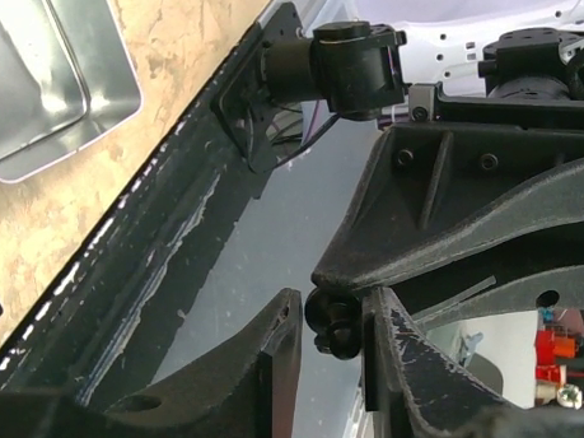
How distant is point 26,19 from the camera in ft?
1.122

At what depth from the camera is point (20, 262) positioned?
0.345 meters

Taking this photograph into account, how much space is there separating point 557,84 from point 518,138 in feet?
0.389

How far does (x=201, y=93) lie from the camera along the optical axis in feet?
1.626

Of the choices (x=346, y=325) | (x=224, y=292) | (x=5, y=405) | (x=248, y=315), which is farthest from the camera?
(x=248, y=315)

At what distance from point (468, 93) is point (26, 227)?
0.372 metres

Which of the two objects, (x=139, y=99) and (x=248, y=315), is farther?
(x=248, y=315)

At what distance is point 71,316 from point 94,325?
20 mm

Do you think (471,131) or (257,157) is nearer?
(471,131)

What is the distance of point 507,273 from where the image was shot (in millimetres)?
172

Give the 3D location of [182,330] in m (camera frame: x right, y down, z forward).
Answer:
(-0.086, 0.090, 0.460)

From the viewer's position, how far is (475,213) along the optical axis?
0.155 meters

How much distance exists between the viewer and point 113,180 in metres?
0.407

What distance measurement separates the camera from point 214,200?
0.499m

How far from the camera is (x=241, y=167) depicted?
1.752 feet

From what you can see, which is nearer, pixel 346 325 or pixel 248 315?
pixel 346 325

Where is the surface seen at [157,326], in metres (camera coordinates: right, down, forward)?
(-0.100, 0.081, 0.434)

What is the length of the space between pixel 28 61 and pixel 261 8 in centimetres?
29.4

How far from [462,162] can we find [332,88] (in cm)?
33.3

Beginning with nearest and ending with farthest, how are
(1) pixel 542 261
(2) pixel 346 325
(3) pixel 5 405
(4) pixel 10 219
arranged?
(3) pixel 5 405 < (2) pixel 346 325 < (1) pixel 542 261 < (4) pixel 10 219

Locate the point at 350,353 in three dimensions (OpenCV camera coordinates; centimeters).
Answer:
(1.7, 3.7, 15.1)

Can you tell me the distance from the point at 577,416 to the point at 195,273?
455mm

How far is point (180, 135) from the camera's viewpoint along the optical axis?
464 mm
